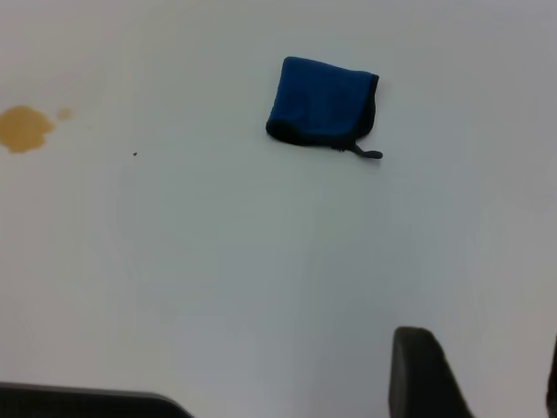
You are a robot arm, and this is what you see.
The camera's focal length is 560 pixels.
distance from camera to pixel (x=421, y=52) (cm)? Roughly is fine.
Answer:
68 centimeters from the camera.
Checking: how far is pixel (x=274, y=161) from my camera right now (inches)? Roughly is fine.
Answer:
I'd estimate 23 inches.
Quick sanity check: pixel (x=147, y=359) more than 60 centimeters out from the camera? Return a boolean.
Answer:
False
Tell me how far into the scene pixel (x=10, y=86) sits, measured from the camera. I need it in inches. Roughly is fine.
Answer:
Looks like 25 inches.
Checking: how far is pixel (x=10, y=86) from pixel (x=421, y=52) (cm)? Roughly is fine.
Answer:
Looks like 48 centimeters.
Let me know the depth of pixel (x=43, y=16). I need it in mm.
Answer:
That's 695 millimeters.
